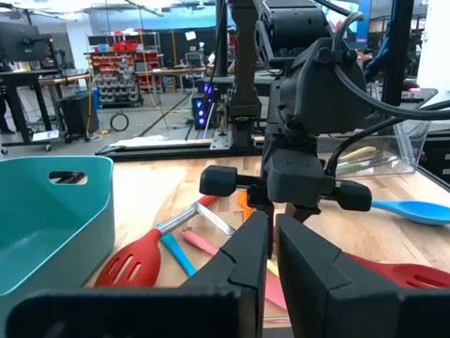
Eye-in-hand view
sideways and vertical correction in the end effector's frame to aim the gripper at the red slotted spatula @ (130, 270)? Left 13.9 centimeters, down 17.0 centimeters.
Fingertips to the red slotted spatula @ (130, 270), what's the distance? 29.1 centimeters.
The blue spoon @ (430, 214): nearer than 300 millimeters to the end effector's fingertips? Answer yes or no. No.
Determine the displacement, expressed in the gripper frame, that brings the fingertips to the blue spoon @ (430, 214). Right 27.5 centimeters, down 16.2 centimeters, forward 31.3 centimeters.
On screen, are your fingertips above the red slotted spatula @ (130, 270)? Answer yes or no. Yes.
